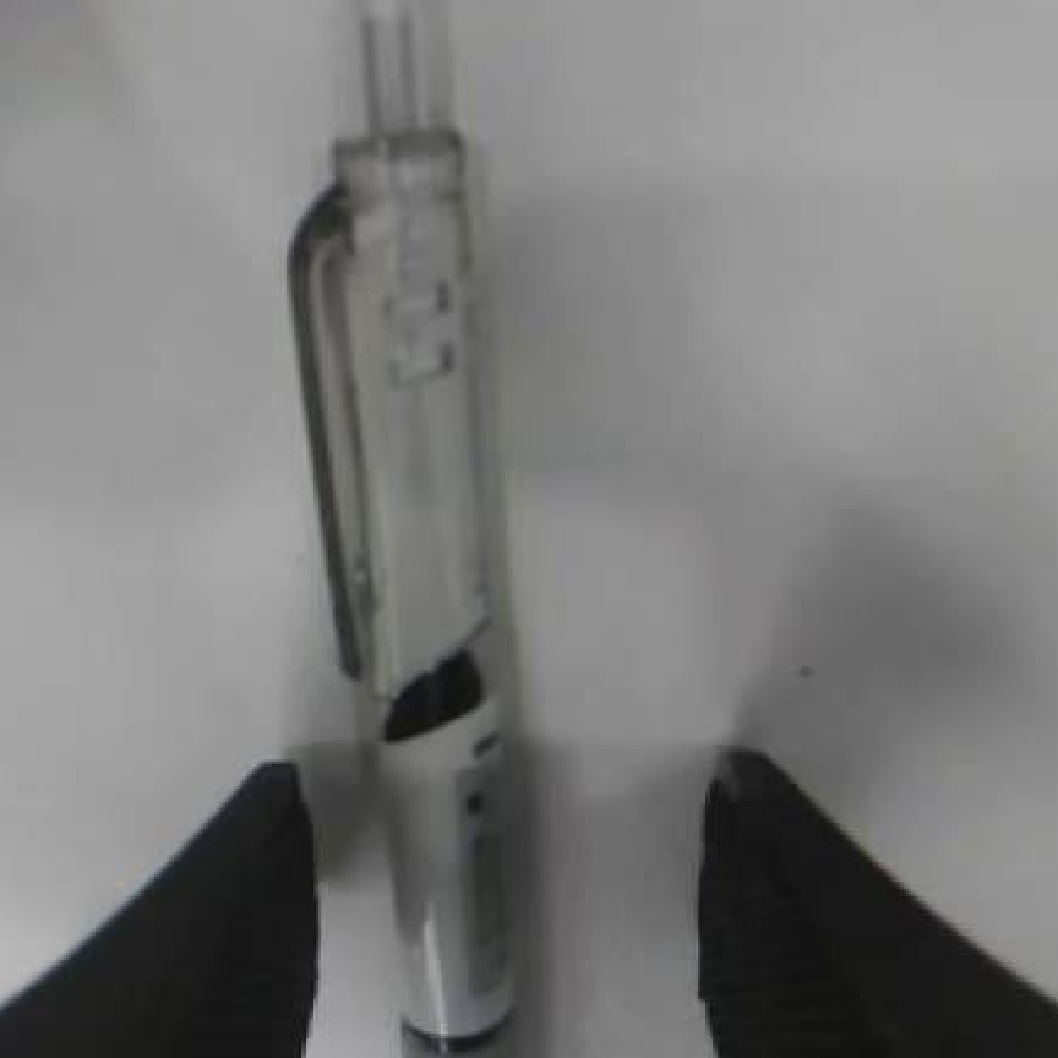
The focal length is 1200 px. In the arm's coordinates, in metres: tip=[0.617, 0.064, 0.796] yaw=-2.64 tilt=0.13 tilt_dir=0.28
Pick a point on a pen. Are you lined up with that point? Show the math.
Pen: at (422, 738)
Going straight down, the gripper lands at: (500, 793)
Gap right in the image ~ -0.006 m
Gap up in the image ~ 0.011 m
Image right, in the arm's axes = (cos(yaw), sin(yaw)) = (cos(-2.64), sin(-2.64)) = (-0.877, -0.481)
Image up, in the arm's axes = (-sin(yaw), cos(yaw)) = (0.481, -0.877)
Move = gap right * image right + gap up * image up = -0.006 * (-0.877, -0.481) + 0.011 * (0.481, -0.877) = (0.011, -0.007) m
Goal = tip + move = (0.617, 0.064) + (0.011, -0.007) = (0.628, 0.057) m
Distance to move = sqrt(0.011**2 + (-0.007)**2) = 0.013 m
Lined up (within 0.02 m)? 0.013 < 0.02, so yes
